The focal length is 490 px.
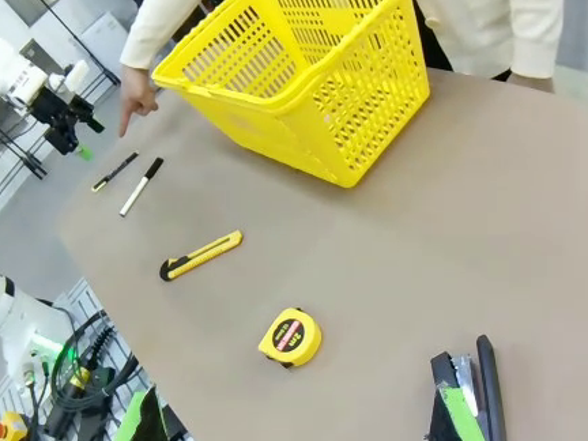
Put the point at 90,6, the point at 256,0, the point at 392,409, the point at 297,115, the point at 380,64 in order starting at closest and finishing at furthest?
the point at 392,409, the point at 297,115, the point at 380,64, the point at 256,0, the point at 90,6

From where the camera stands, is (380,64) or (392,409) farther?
(380,64)

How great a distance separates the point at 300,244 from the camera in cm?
61.8

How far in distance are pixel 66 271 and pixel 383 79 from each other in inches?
106.58

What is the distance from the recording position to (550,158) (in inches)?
19.75

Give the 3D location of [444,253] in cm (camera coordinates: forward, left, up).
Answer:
(50.6, -15.9, -3.4)

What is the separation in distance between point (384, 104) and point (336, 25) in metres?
0.194

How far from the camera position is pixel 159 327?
0.659 meters

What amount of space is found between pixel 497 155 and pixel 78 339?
0.875m

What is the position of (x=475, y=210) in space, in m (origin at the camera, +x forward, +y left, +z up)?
(0.516, -0.198, 0.012)

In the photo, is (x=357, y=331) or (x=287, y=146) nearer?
(x=357, y=331)

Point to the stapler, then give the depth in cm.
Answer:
(483,391), 37.3 cm

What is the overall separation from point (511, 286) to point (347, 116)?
256 mm

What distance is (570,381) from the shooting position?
1.186 feet

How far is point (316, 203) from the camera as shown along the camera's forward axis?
650mm

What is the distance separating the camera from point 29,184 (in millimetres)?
4098

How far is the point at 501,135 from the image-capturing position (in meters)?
0.555

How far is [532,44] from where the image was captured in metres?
0.577
